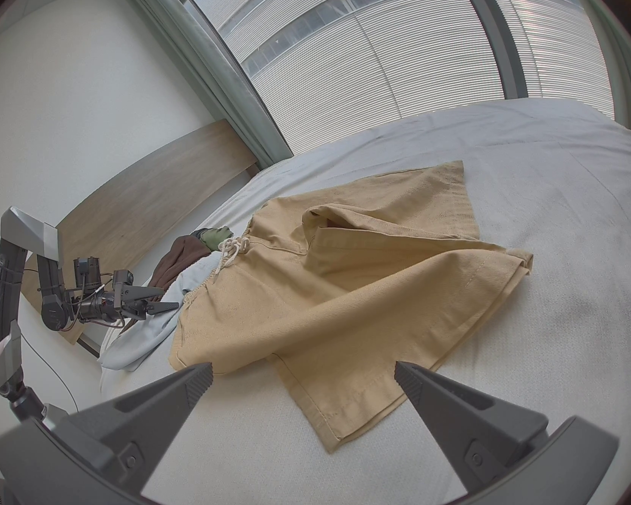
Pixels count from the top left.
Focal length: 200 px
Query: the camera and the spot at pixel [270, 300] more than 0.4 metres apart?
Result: nope
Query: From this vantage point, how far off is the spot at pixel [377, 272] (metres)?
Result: 0.185 metres or so.
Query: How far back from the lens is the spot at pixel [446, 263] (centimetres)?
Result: Approximately 11.3 centimetres.
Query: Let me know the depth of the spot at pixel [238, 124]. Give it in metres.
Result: The depth is 1.114 metres.
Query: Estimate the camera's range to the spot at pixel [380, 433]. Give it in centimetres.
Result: I'd estimate 9.3 centimetres.
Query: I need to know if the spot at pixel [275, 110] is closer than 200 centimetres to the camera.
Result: yep
